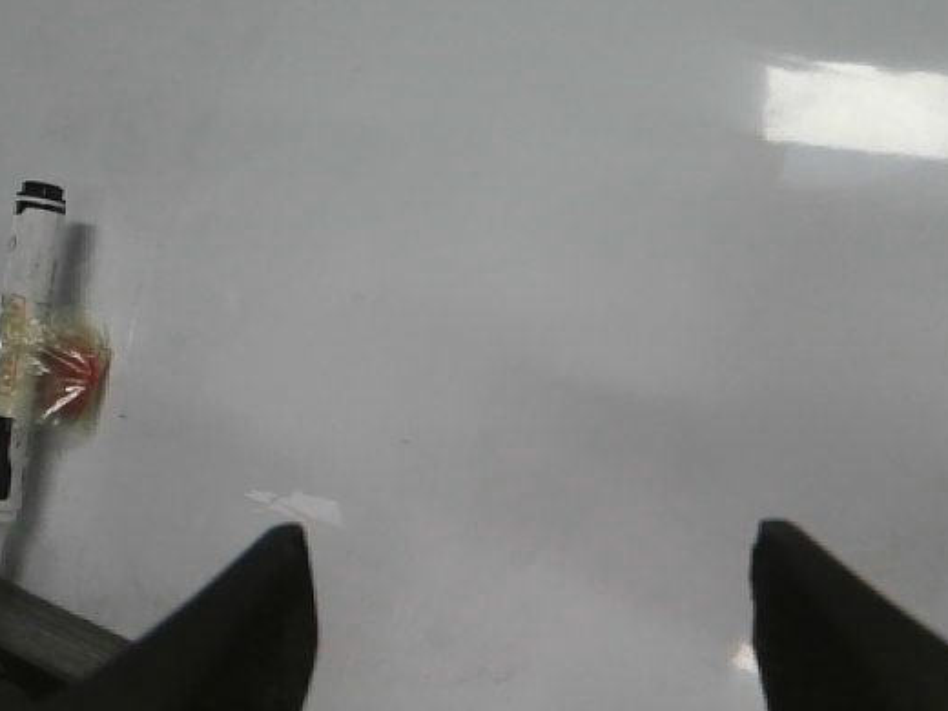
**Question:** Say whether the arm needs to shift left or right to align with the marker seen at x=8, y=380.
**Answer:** Left

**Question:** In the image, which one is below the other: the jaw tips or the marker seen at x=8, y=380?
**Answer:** The jaw tips

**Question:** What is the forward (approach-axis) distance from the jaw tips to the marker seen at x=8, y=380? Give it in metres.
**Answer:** ~0.201 m

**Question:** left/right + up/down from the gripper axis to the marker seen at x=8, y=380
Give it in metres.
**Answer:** 0.189 m to the left; 0.055 m down

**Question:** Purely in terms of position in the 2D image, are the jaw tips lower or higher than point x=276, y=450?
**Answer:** Lower

